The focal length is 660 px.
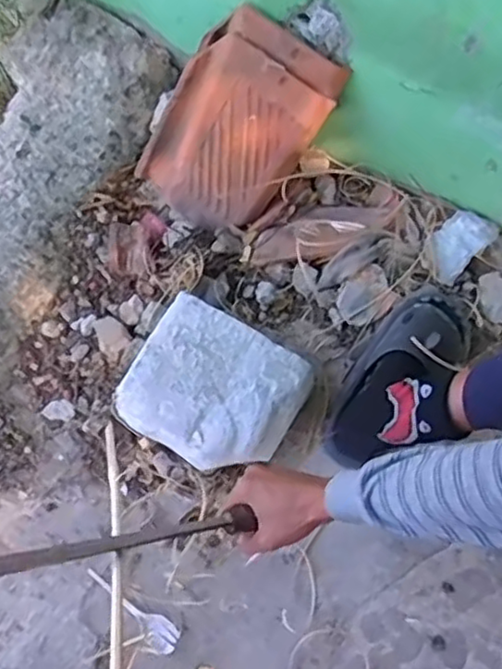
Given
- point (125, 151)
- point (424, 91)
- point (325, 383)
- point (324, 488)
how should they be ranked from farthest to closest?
point (125, 151)
point (325, 383)
point (424, 91)
point (324, 488)

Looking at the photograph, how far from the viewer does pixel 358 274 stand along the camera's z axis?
100.7 centimetres

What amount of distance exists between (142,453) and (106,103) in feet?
1.88

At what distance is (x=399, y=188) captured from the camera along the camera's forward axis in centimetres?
105.5

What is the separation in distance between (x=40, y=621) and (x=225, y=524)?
36.3 cm

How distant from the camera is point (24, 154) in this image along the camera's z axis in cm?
106.8

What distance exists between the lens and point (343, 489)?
25.93 inches

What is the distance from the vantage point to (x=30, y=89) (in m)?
1.10

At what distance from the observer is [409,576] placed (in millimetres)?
898

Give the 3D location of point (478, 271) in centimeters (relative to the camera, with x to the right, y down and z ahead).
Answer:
(35.5, -9.9, 101.6)

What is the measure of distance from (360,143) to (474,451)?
0.63 metres

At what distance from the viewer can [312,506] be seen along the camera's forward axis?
2.289 feet

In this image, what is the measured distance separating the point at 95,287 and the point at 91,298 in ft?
0.08

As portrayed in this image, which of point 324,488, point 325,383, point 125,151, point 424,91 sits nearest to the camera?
point 324,488

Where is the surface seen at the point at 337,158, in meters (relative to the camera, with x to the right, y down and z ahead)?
(0.144, -0.293, 1.090)

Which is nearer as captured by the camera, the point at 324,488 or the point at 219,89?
the point at 324,488

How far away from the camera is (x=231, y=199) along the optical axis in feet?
3.46

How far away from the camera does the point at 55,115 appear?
42.73 inches

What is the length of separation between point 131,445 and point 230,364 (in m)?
0.20

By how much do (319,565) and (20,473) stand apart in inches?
17.62

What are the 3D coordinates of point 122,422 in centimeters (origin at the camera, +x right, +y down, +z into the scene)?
(-18.6, 12.8, 96.0)

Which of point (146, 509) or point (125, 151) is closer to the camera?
point (146, 509)

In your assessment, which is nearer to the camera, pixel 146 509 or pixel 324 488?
pixel 324 488
